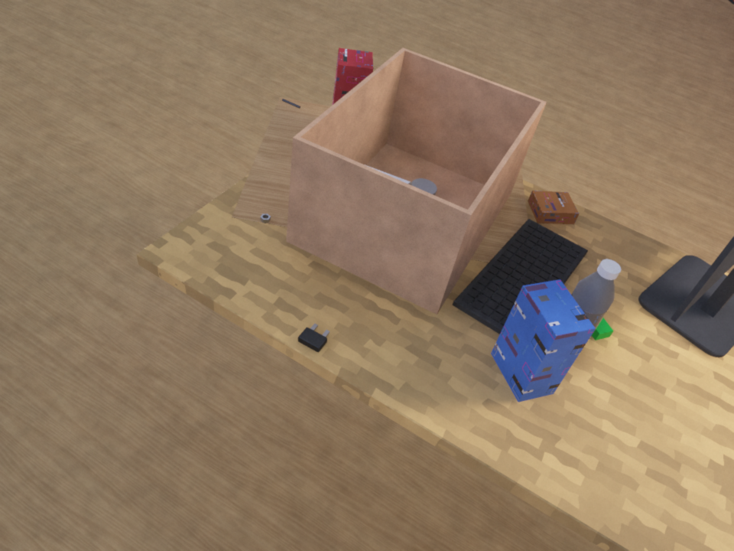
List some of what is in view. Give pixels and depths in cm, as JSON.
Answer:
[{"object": "keyboard", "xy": [517, 269], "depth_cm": 111.9}]

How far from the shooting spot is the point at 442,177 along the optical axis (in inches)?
51.46

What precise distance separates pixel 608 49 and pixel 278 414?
302.8cm

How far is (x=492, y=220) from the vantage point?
3.884 feet

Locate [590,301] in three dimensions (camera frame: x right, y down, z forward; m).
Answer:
(0.334, 0.039, 0.924)

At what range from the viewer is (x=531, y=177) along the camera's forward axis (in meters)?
2.55

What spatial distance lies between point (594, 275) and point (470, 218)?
0.21 meters

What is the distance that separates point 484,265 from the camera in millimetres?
1139

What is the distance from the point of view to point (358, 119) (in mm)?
1147

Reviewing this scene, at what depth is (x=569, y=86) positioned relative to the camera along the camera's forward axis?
316.4 cm

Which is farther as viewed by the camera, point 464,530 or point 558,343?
point 464,530

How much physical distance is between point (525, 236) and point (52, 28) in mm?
2624

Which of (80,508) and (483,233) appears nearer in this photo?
(483,233)

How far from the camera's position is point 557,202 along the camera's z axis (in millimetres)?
1259

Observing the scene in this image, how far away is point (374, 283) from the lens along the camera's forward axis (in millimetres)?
1066

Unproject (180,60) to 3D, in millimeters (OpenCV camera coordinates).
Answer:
(-844, -976, 2803)

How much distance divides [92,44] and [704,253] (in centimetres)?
274.0

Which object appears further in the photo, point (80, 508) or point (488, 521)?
point (488, 521)
